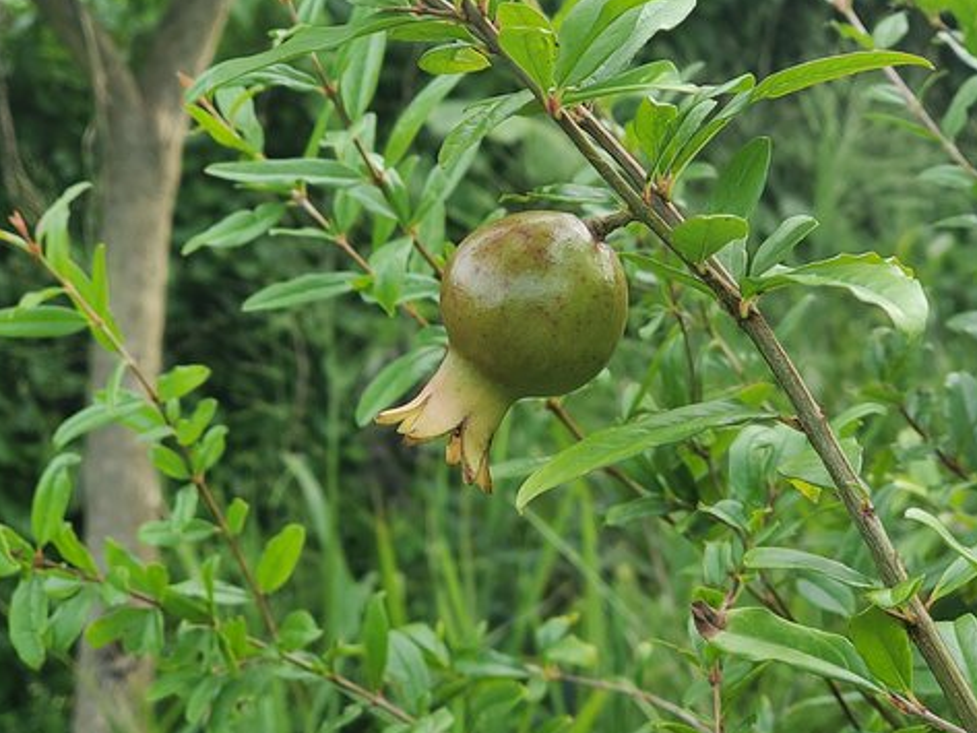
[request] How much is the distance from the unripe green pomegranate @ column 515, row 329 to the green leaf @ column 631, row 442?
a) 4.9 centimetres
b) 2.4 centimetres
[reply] a)
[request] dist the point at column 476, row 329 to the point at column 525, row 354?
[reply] 1.4 centimetres
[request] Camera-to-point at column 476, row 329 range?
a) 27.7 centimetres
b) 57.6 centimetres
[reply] b)
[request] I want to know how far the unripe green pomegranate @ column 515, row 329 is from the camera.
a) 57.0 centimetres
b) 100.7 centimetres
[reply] a)
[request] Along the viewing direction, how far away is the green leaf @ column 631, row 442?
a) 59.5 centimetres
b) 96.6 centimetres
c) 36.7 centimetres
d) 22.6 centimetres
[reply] a)
